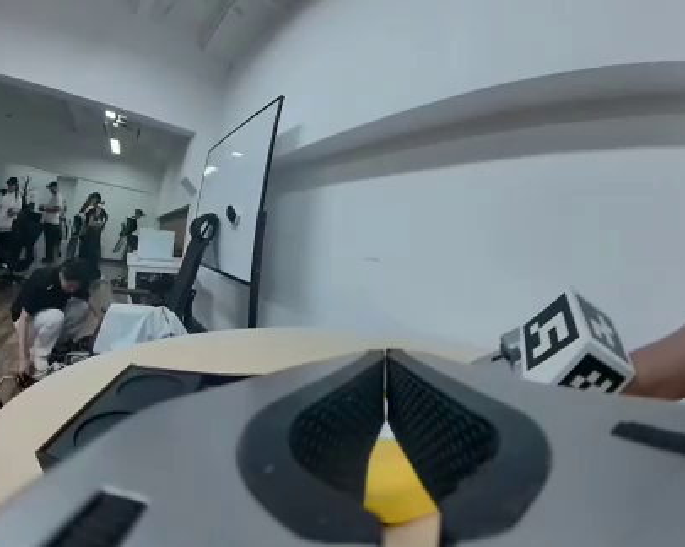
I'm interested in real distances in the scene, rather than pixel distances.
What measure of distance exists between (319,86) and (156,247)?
194.1 centimetres

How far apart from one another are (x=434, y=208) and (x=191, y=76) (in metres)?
3.051

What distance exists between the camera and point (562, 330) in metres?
0.145

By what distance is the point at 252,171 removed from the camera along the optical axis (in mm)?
1178

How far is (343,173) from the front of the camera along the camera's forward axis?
3.760ft

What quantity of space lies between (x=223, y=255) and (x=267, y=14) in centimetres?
220.9

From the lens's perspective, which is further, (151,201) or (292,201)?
(151,201)

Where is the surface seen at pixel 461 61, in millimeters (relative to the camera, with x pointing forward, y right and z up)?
(545, 342, 632)

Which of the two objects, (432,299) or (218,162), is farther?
(218,162)

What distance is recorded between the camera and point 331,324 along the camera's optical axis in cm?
118.9

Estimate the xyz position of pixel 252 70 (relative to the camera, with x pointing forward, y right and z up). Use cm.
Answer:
(182.4, -88.6, 176.9)

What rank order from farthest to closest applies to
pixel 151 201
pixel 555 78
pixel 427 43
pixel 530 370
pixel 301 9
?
1. pixel 151 201
2. pixel 301 9
3. pixel 427 43
4. pixel 555 78
5. pixel 530 370

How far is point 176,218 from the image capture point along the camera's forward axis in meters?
3.814

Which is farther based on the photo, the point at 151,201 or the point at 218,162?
the point at 151,201

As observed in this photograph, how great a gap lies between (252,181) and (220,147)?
81.6 cm

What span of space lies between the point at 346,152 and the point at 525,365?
1.173m

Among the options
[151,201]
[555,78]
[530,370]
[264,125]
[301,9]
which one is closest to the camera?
[530,370]

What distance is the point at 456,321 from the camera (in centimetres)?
76.6

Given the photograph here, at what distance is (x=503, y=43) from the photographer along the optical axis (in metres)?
0.445

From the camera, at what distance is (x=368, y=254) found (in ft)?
3.369

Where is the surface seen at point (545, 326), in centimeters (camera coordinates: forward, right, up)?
(16.5, 15.8, -4.9)

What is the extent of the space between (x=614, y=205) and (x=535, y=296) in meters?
0.333

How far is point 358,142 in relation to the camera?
100.7cm
